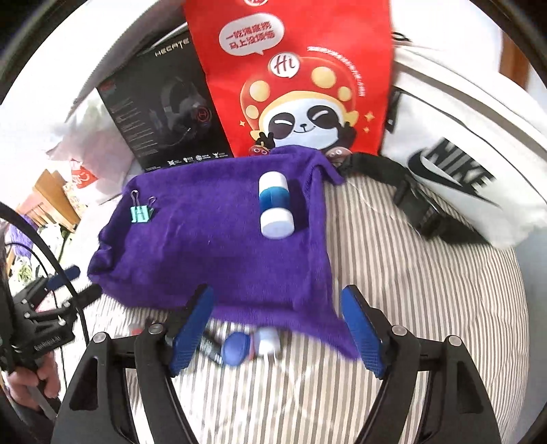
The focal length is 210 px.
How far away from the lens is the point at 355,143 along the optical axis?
0.27m

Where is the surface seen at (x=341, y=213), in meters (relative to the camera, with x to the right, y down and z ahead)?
(0.079, -0.023, 0.251)

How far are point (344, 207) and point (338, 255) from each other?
6.8cm

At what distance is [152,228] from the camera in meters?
0.28

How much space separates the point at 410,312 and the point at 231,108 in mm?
324

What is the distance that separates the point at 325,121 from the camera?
9.48 inches

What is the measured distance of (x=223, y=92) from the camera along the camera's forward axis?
0.723 ft

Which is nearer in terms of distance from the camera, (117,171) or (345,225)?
(345,225)

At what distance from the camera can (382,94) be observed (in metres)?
0.20

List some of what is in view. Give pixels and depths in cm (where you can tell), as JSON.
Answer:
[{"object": "white Nike bag", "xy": [458, 164]}, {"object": "black strap", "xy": [410, 191], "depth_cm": 20.9}]

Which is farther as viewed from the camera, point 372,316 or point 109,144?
point 109,144

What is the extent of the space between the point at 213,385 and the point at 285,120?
0.32 m

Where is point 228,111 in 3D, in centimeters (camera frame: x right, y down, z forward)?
(-6.7, -16.3, 24.4)

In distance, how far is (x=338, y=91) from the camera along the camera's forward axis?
203 millimetres

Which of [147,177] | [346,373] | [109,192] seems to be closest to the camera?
[346,373]

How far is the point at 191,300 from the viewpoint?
90mm

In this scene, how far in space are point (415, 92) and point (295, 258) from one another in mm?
249

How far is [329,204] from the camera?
0.856 ft
